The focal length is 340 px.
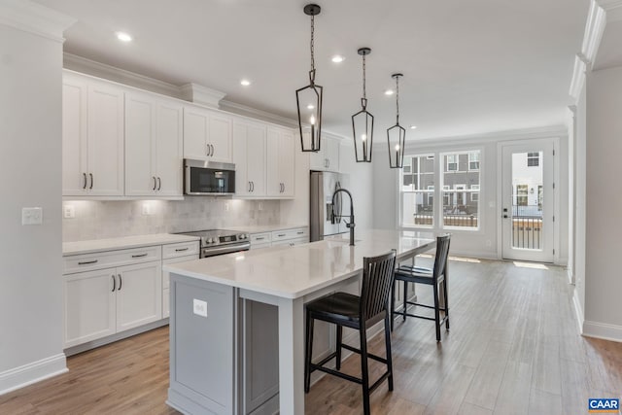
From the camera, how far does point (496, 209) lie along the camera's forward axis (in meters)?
7.12

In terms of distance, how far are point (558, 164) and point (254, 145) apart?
18.8ft

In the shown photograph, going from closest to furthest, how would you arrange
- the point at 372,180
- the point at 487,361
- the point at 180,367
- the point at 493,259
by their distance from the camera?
the point at 180,367 → the point at 487,361 → the point at 493,259 → the point at 372,180

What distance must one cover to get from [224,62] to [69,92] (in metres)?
1.38

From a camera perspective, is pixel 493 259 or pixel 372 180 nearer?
pixel 493 259

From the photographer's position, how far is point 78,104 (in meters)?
2.99

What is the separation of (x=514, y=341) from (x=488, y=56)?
2675 mm

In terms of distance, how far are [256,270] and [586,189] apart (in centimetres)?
319

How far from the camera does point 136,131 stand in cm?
346

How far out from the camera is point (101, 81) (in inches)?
124

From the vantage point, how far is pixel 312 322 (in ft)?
7.51

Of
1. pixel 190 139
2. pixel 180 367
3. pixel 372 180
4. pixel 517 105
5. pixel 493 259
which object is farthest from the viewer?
pixel 372 180

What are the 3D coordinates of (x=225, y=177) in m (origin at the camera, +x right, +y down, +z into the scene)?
(-1.09, -0.39, 4.39)

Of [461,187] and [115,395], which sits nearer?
[115,395]

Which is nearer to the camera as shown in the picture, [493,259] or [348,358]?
[348,358]

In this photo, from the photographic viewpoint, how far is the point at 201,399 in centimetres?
201

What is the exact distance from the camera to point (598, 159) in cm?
315

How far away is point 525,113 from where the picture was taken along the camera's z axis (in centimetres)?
546

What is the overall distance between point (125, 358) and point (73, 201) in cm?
157

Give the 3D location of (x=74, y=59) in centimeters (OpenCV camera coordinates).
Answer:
(-225, -140, 325)

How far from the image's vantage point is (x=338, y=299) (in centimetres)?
234

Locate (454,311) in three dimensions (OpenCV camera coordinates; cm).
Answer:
(166, 120, 395)

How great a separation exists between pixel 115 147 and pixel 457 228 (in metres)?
6.79
